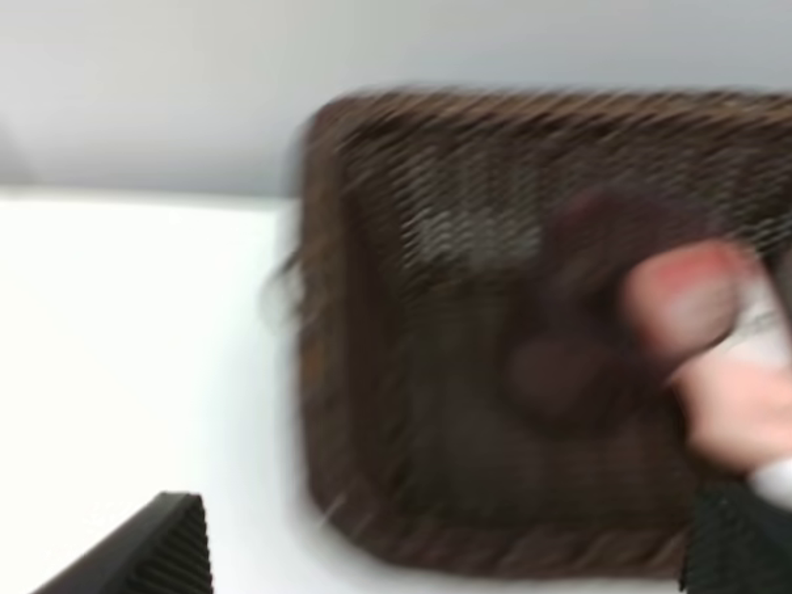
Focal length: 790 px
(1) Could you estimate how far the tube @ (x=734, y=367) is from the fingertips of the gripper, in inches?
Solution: About 9.4 inches
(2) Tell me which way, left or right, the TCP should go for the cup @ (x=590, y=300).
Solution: Right
